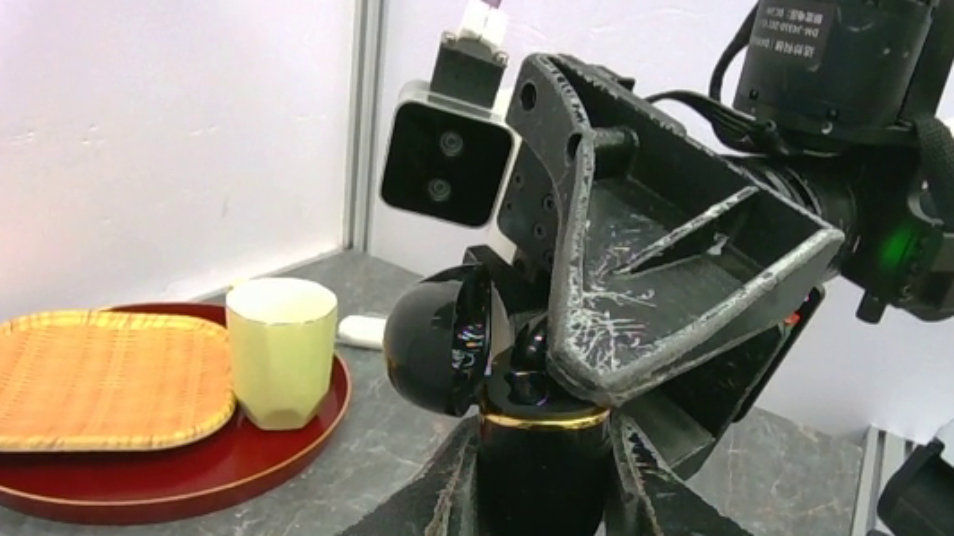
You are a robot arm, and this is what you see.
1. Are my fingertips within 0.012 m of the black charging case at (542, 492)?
no
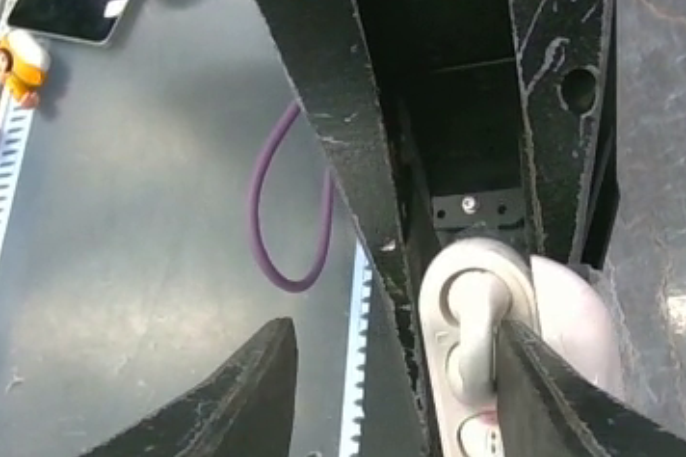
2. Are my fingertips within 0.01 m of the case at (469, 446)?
no
